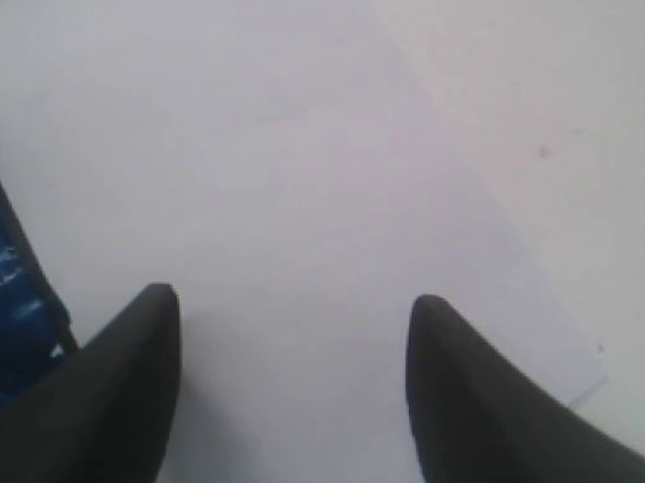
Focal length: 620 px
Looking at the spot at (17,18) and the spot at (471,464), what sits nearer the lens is the spot at (471,464).
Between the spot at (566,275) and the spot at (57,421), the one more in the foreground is the spot at (57,421).
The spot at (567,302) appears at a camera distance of 149 mm.
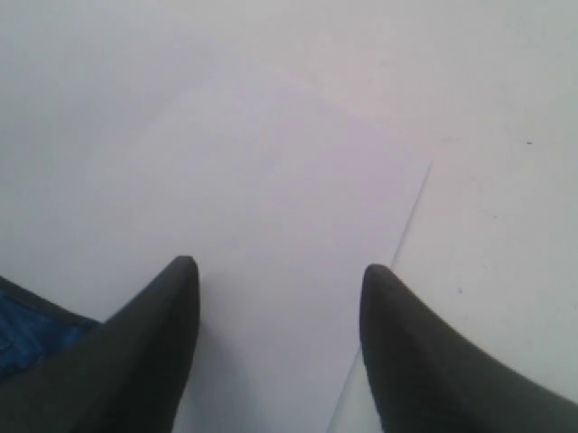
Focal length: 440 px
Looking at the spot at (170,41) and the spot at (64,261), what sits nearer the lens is the spot at (64,261).
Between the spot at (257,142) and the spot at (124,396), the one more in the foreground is the spot at (124,396).
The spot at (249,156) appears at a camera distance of 149 mm.
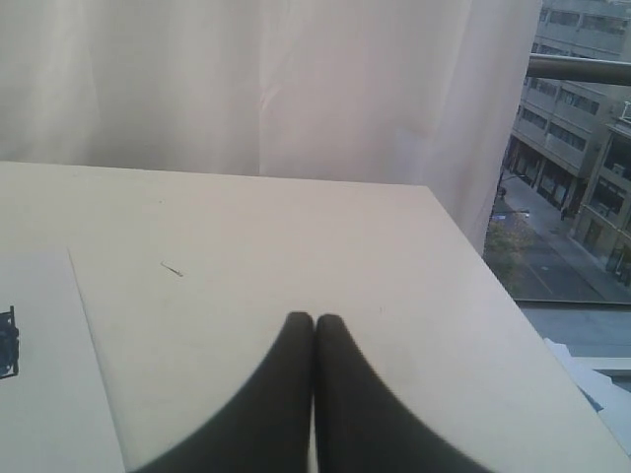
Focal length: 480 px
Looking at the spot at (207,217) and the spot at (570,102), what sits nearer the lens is the spot at (207,217).
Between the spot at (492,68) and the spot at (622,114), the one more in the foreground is the spot at (492,68).
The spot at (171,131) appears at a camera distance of 772 mm.
